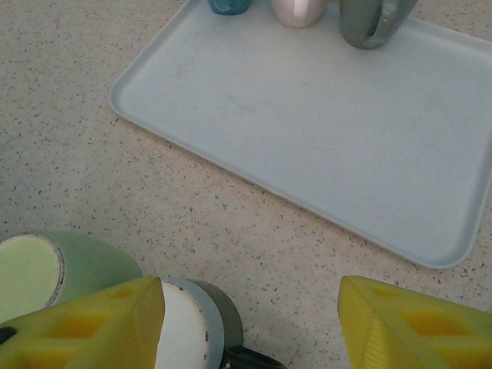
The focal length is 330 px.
How far should I advance the hand so its fingertips are level with the green mug at [33, 272]? I need it in cm. A rough figure will do. Leave out the unit.
7
Side offset from my fingertips to the handle at [221, 1]? I need it in cm. A rough figure will do.
3 left
In this wrist-cam shot, is the green mug at [33, 272] on the left or the right side of the fingers?
left
Question for the scene: gripper goes 20 cm ahead in its facing direction — is the handle at [221, 1] still beyond it?
Yes.
in my own camera frame should I move up or down so I'm pointing straight at the handle at [221, 1]
up
